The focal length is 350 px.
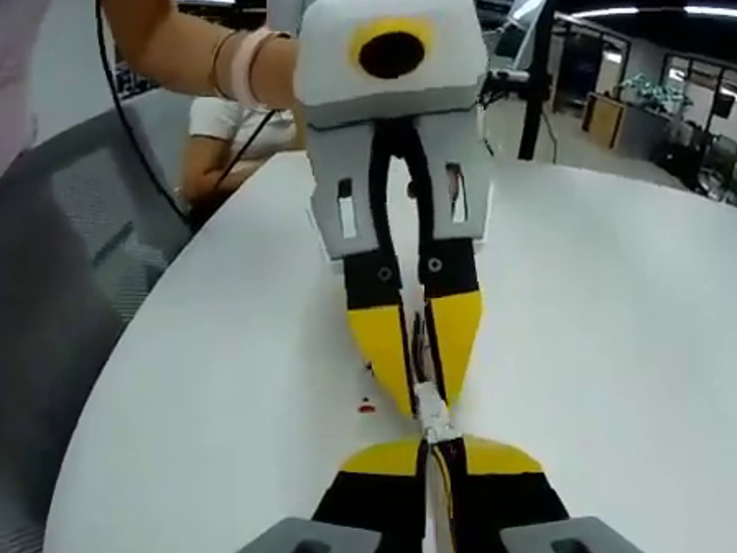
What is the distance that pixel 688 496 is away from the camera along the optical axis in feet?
0.337

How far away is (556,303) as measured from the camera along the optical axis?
0.817 feet

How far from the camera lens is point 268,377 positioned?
20.8 centimetres

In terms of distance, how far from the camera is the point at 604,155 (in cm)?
324.6

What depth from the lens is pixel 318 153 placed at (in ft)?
0.503

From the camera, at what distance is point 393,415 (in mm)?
184

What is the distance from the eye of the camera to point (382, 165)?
16.3 centimetres

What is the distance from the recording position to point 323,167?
15.3 centimetres

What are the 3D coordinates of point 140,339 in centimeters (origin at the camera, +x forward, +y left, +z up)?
(23.3, 18.8, -4.8)

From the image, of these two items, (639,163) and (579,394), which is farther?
(639,163)

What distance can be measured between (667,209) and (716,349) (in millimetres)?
351

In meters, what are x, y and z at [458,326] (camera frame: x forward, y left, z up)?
(0.138, -0.037, -0.021)

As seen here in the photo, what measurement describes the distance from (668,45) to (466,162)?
6.900m

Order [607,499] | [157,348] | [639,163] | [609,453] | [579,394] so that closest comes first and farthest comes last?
[607,499], [609,453], [579,394], [157,348], [639,163]

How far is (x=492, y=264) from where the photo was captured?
29.6cm

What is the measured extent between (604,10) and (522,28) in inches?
233.61

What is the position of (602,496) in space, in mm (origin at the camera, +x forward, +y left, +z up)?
(124, -117, -119)

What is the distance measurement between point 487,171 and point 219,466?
0.668ft

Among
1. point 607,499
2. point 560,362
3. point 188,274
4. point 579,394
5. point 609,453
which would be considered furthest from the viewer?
point 188,274

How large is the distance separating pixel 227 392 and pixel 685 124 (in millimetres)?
5669

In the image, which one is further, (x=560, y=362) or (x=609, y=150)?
(x=609, y=150)

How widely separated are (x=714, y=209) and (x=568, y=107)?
5402 millimetres
